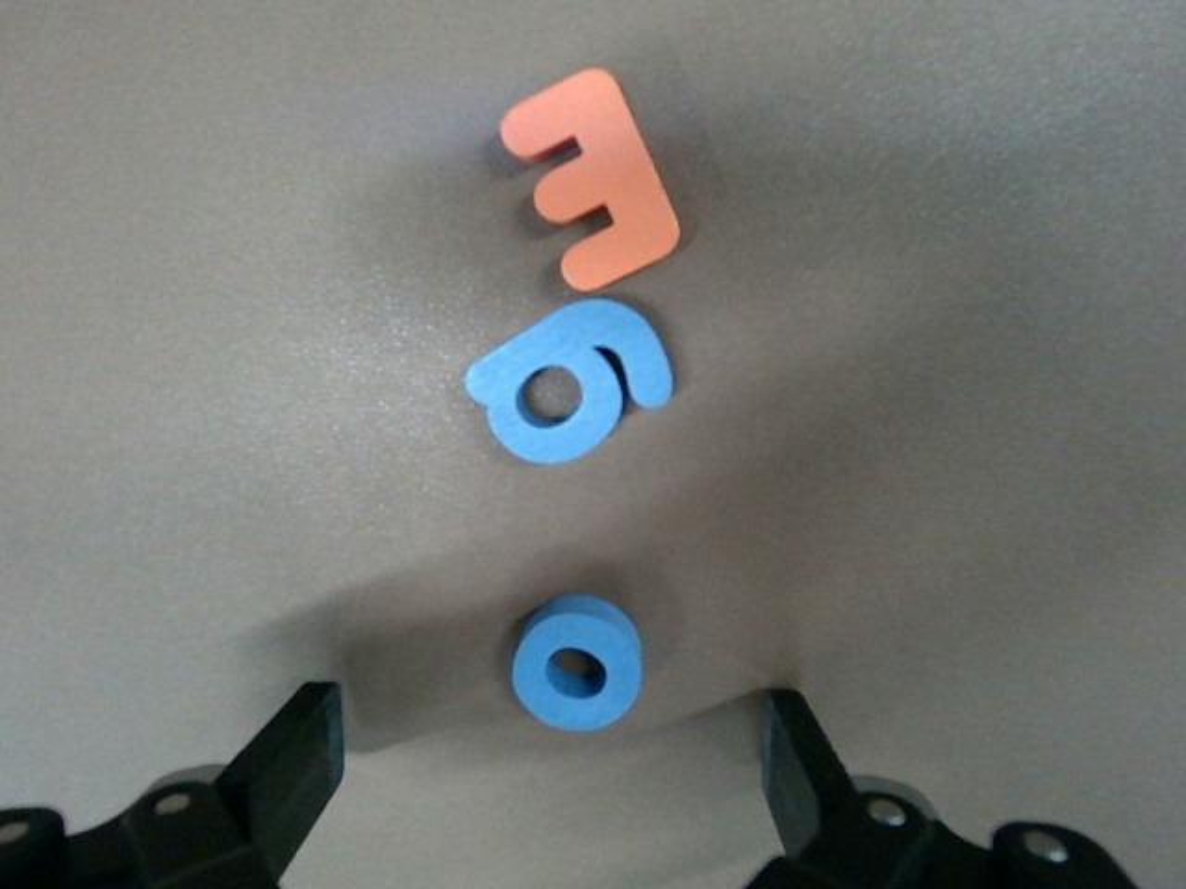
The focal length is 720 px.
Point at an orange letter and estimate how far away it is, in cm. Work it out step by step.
Pixel: (582, 110)
Opposite edges: (550, 87), (632, 273)
Size in the image = sqrt((632 - 550)**2 + (273 - 87)**2) = 203 px
Physical size ~ 3.2 cm
Depth = focal length * physical size / size in the image = 720 * 3.2 / 203 = 11.3 cm
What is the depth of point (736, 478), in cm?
13.3
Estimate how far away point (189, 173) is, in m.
0.126
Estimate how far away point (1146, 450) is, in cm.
12.7
